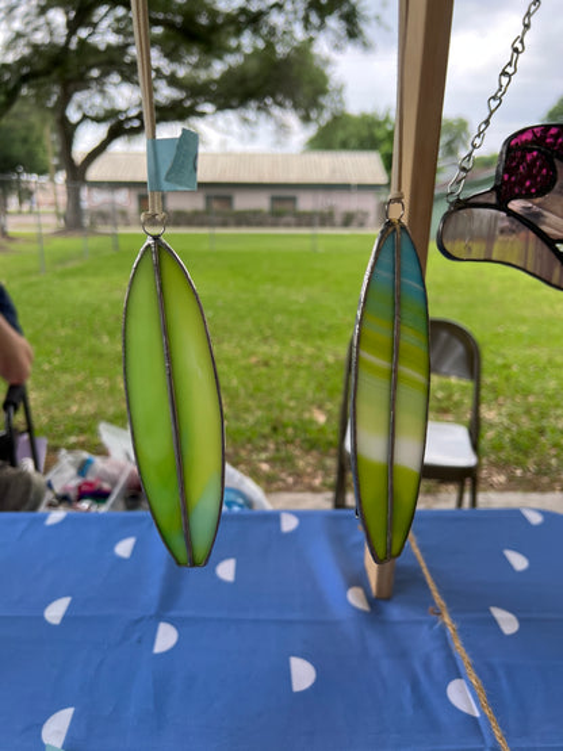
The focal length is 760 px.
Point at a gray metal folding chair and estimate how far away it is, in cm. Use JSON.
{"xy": [440, 432], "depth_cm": 246.1}
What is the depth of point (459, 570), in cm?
138.8
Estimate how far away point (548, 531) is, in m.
1.50
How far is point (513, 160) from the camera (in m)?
1.20
